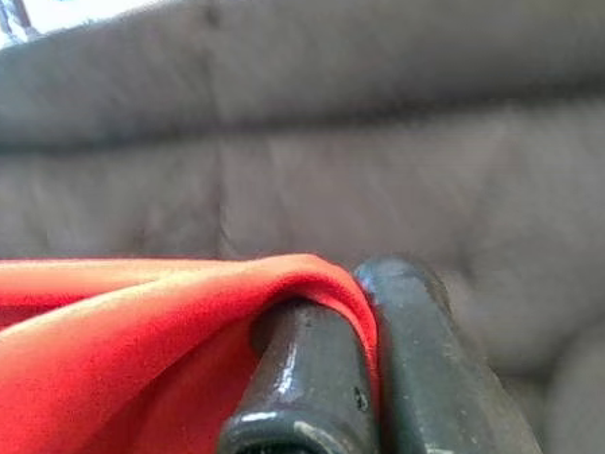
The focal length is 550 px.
From the lens, the spot at pixel x=225, y=329 is about 0.08 metres away.
Of the spot at pixel x=181, y=185 and the spot at pixel x=598, y=212, the one farther from the camera is the spot at pixel x=181, y=185.
The actual distance between the spot at pixel x=181, y=185 and the spot at pixel x=598, y=212 is close to 0.57 metres.
The spot at pixel x=530, y=146 appears at a camera distance of 0.60 metres.
Weighing the spot at pixel x=388, y=218 against the spot at pixel x=82, y=35 for camera distance, the nearer is the spot at pixel x=388, y=218.
By my estimate, the spot at pixel x=175, y=318 is 0.08 metres from the camera.
The straight-line distance between the spot at pixel x=530, y=146 and the spot at pixel x=82, y=35 is 0.69 metres.
